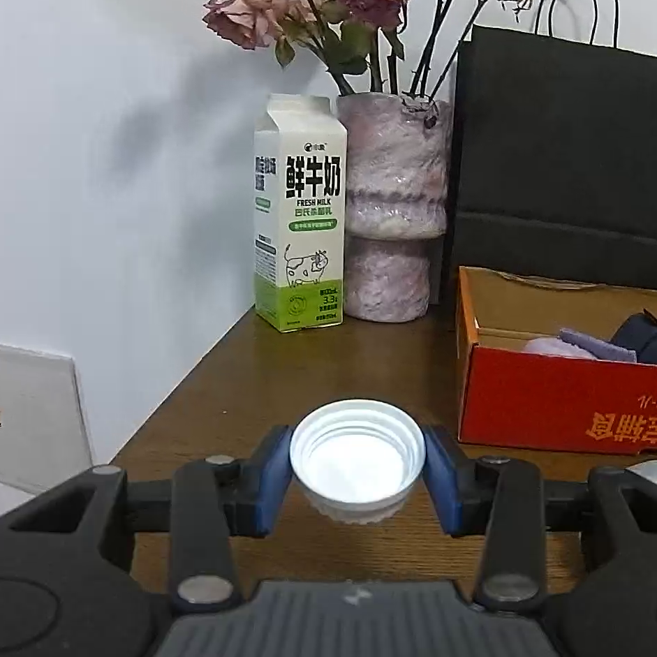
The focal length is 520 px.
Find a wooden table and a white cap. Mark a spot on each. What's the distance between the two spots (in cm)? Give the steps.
Wooden table: pixel (376, 368), depth ≈ 45.8 cm
White cap: pixel (357, 466), depth ≈ 13.1 cm
Difference across the image ≈ 1.9 cm
Depth difference = 45.8 − 13.1 = 32.7 cm
Straight-line distance = √(difference across the image² + depth difference²) = √(1.9² + 32.7²) = 32.8 cm
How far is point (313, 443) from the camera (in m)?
0.134
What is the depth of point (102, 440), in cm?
81.8
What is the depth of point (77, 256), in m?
0.721
